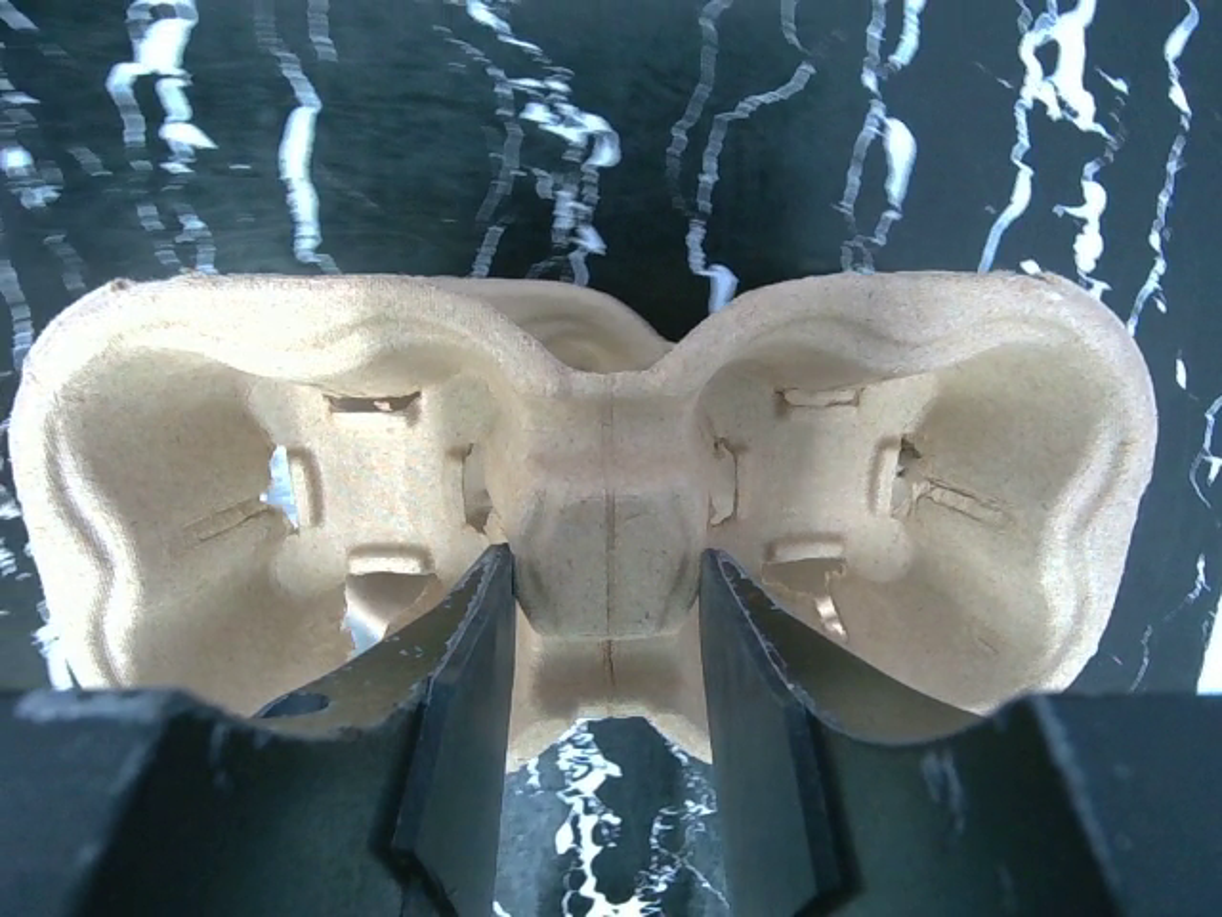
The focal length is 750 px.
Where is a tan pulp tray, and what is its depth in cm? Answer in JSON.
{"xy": [919, 449], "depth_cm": 17.3}
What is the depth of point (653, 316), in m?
0.263
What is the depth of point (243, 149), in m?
0.245
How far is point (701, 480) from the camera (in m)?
0.135
